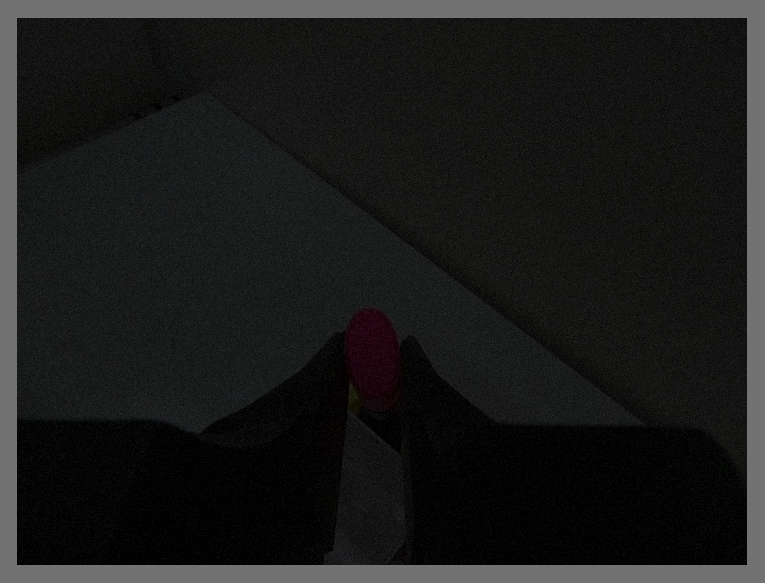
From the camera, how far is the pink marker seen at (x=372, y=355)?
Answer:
12.1 centimeters.
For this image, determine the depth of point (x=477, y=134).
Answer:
34.8 centimeters.
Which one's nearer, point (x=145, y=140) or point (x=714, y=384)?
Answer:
Point (x=714, y=384).
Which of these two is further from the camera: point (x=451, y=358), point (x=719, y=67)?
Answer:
Point (x=451, y=358).
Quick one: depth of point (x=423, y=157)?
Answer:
40.5 centimeters.
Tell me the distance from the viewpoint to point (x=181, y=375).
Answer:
38.9 centimeters.
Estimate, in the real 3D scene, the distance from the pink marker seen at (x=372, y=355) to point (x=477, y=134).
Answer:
27.5 centimeters.
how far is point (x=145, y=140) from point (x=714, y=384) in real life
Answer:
63.8 centimeters.
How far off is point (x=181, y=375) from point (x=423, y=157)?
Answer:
28.8 centimeters.
